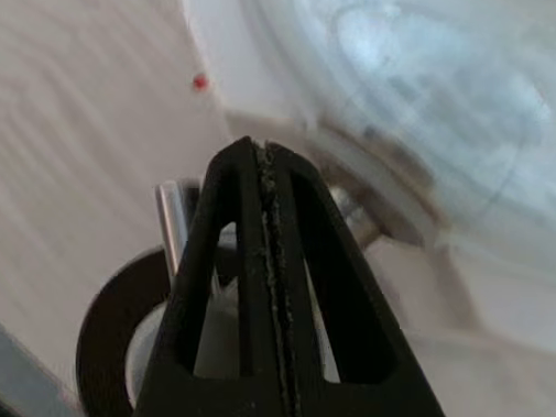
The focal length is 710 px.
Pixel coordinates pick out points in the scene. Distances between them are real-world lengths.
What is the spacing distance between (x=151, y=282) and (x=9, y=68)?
16.7cm

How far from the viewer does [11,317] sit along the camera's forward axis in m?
0.375

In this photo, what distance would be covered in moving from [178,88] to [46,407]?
638 millimetres

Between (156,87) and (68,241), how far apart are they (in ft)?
0.327

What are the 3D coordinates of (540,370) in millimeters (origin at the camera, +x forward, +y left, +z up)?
(371, -129, -81)

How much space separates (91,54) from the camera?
39.6 cm

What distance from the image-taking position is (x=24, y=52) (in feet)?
1.303

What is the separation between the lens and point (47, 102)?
0.392 meters

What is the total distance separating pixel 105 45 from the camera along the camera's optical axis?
1.299 ft

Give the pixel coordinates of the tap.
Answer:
(174, 214)

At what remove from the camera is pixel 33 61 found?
0.396 meters

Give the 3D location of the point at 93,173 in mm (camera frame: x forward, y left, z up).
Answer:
(385, 106, 20)

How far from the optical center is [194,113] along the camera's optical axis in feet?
1.278

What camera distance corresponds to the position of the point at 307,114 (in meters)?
0.136
